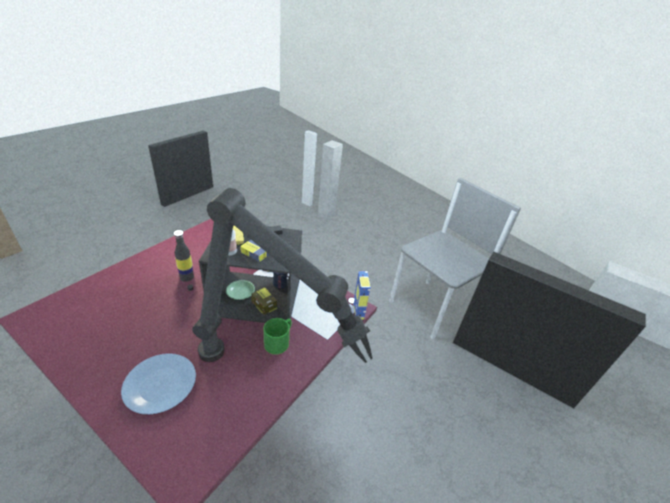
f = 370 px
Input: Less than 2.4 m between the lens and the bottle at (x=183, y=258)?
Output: Yes.
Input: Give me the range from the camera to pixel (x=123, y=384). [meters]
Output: ~1.15 m.
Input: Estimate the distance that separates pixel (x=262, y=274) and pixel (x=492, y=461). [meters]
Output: ~1.40 m.
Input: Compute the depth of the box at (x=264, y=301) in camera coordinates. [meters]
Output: ~1.45 m.
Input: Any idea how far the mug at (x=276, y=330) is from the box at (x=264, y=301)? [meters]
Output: ~0.14 m.
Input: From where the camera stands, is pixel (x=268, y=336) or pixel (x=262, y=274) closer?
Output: Pixel (x=268, y=336).
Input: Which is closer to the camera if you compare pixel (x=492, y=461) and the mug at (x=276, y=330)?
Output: The mug at (x=276, y=330).
